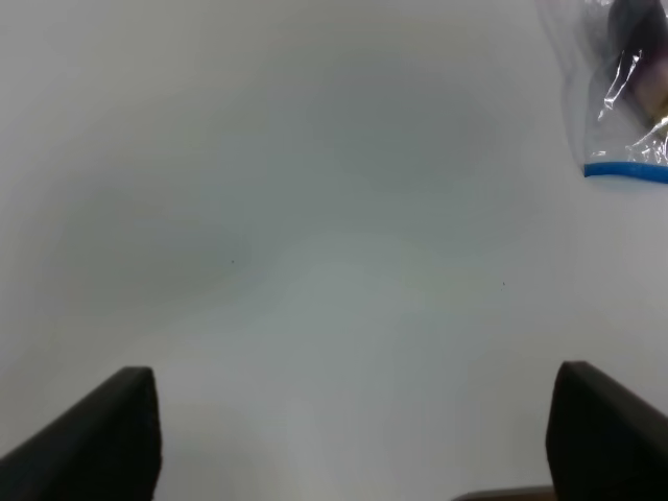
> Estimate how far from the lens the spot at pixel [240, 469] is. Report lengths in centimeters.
33.3 centimeters
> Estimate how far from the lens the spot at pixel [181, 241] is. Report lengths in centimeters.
42.3 centimeters
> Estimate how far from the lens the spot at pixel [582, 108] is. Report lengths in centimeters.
51.1 centimeters
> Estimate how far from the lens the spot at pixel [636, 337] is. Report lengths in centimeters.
38.6 centimeters
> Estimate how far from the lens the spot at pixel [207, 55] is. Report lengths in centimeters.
54.4 centimeters
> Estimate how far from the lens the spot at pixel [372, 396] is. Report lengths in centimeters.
35.9 centimeters
